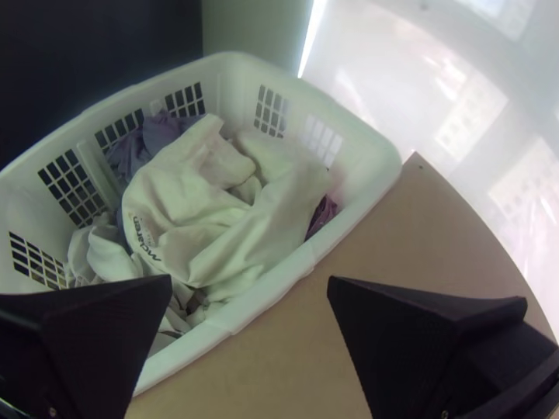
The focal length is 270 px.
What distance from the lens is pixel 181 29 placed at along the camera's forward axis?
848mm

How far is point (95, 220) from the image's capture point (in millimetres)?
446

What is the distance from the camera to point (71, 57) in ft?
1.91

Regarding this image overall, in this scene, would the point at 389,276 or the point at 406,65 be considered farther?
the point at 406,65

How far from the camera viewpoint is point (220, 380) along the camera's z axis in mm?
193

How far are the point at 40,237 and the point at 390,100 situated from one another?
80.7cm

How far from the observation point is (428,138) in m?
0.57

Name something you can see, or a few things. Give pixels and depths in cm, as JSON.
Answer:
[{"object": "off-white garment", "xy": [229, 210], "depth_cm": 34.6}]

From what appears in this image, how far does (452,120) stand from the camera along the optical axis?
50.0 cm

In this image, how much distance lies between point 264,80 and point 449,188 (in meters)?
0.37

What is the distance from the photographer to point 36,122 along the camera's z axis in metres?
0.62

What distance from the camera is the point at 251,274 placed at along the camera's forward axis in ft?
1.08

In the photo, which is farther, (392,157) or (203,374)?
(392,157)

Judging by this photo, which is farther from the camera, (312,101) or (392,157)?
(312,101)

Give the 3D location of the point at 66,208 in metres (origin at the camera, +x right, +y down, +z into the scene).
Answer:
(-0.402, -0.004, 0.391)

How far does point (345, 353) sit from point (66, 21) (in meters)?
1.05

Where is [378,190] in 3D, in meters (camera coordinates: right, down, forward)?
(0.122, -0.023, 0.314)

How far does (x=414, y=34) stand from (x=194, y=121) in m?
0.50
